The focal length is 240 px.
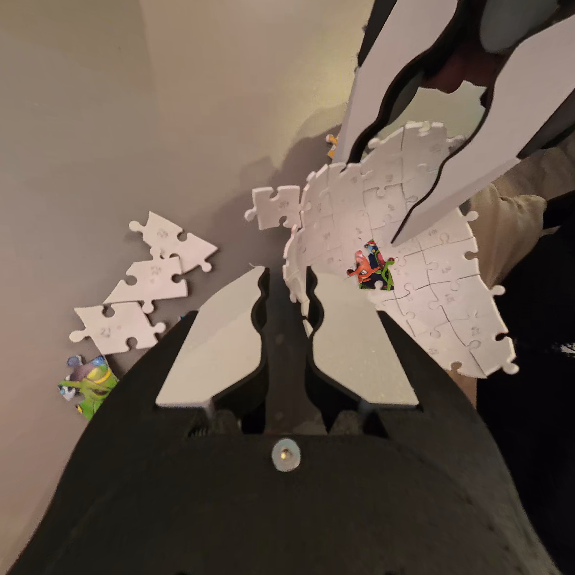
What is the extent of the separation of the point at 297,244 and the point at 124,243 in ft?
0.31

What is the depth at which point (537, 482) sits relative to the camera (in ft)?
0.62

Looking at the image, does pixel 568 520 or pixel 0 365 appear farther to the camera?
pixel 568 520

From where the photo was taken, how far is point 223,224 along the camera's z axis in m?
0.15

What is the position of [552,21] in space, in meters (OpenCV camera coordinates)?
(0.093, -0.093, 0.084)

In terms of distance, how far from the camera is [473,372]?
0.14 m

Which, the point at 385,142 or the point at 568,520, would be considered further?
the point at 568,520

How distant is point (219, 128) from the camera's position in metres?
0.15

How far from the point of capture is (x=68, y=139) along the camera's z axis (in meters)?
0.12

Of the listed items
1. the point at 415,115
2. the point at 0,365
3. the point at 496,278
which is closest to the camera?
the point at 0,365

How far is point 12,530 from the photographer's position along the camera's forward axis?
0.11 m

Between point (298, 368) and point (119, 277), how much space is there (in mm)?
122

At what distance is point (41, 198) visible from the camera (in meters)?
0.12

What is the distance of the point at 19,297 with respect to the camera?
0.12 meters

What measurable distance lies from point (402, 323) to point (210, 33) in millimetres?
224

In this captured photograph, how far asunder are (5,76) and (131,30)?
0.221 ft

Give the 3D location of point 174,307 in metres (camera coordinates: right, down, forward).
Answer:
(-0.066, 0.011, 0.141)
